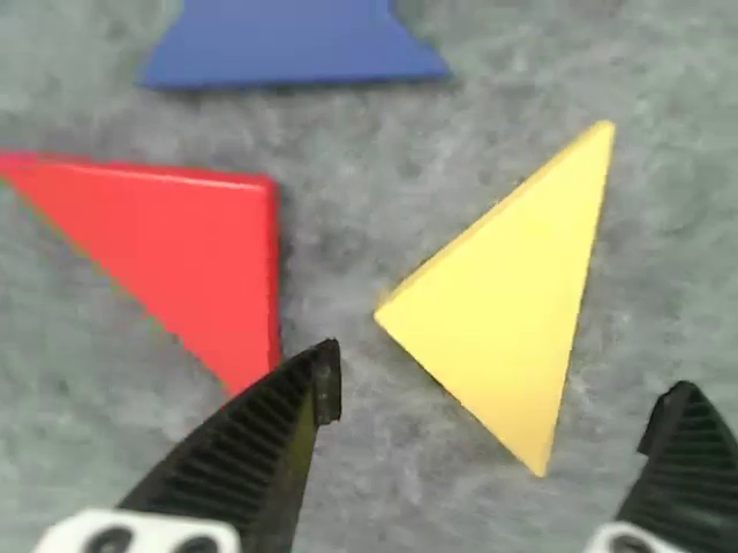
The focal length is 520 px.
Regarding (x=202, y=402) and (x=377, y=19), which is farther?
(x=202, y=402)

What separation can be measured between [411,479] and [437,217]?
0.095 m

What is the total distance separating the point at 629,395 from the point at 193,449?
12.4 cm

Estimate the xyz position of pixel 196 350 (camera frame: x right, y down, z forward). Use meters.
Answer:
(-0.044, 0.022, 0.140)

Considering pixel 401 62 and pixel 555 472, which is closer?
pixel 401 62

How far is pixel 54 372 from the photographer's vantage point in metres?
0.160

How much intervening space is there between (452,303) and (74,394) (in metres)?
0.121

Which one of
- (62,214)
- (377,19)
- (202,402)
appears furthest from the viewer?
(202,402)

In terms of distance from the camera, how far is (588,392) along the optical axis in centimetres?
15.4

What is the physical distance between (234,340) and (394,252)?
4.8cm

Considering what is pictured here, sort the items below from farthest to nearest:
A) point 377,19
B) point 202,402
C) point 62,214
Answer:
1. point 202,402
2. point 62,214
3. point 377,19

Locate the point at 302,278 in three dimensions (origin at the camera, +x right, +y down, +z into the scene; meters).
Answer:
(-0.016, 0.002, 0.142)

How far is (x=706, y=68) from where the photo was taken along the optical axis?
0.369 ft

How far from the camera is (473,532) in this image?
187 millimetres

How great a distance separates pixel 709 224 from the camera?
0.128 meters

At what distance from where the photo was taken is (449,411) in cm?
16.1

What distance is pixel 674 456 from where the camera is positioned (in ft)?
0.297

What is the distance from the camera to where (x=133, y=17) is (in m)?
0.114

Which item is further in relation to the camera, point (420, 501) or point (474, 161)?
point (420, 501)

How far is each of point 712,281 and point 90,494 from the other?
0.682 feet

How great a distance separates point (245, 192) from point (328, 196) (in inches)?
0.87

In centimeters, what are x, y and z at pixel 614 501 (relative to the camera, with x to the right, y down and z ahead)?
(8.3, 7.7, 17.5)

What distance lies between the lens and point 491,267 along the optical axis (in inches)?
4.99
